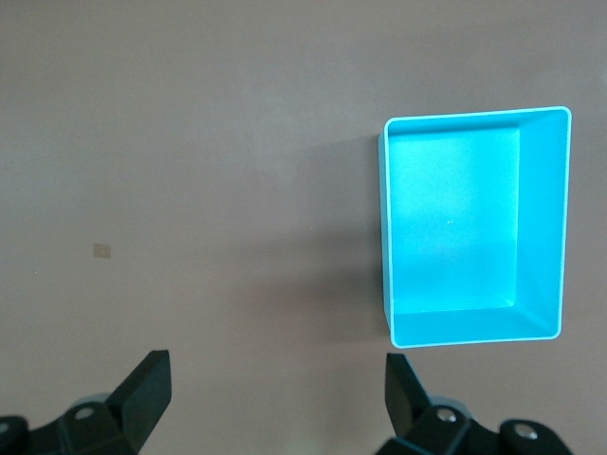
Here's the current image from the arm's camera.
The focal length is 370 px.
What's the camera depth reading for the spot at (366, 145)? I'd say 56.7 cm.
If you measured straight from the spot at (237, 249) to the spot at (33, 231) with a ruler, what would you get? That's roughly 34.4 cm.
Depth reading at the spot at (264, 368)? Looks like 63.2 cm.
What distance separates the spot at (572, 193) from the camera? Looks like 56.7 cm.
